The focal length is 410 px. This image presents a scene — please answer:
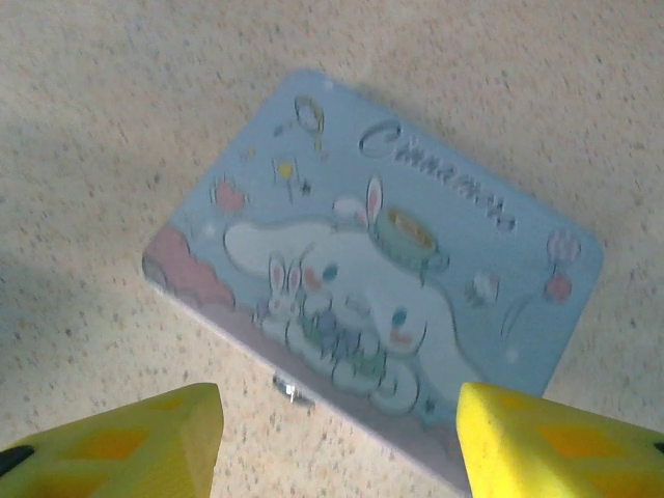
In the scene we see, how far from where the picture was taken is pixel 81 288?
24.0cm

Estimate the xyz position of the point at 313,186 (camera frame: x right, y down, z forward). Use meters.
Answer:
(-0.009, -0.030, 0.184)

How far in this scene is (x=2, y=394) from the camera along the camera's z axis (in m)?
0.223

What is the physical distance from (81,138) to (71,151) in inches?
0.44

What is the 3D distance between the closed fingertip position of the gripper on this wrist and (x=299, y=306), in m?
0.079

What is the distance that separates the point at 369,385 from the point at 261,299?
56 mm

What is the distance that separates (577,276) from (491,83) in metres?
0.177

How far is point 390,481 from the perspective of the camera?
223 mm

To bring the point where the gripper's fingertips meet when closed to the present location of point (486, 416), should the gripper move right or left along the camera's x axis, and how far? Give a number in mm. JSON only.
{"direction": "right", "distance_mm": 28}

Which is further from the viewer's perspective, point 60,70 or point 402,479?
point 60,70

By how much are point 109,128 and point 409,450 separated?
0.869ft

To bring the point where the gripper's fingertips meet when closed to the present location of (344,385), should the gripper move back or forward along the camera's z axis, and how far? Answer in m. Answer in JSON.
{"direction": "forward", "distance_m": 0.070}

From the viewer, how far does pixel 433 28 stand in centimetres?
30.5

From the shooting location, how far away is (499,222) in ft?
0.604

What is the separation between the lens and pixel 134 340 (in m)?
0.234

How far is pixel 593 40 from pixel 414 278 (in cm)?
27.7

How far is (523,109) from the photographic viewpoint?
11.44 inches

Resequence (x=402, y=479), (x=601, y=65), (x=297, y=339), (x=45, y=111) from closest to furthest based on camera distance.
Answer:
(x=297, y=339)
(x=402, y=479)
(x=45, y=111)
(x=601, y=65)

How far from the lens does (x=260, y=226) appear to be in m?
0.178

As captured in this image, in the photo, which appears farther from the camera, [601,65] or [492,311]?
[601,65]

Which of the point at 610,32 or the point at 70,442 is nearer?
the point at 70,442

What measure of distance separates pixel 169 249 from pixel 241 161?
5.1 cm

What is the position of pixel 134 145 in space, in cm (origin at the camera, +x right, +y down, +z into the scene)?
(-13.1, -7.1, 26.6)

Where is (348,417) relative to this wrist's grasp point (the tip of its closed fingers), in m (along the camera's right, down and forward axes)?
(0.004, 0.030, 0.067)

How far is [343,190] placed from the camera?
184mm

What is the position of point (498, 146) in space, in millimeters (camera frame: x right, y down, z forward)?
(115, -74, 281)

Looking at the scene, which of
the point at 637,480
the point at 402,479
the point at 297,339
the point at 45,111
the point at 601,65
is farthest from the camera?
the point at 601,65
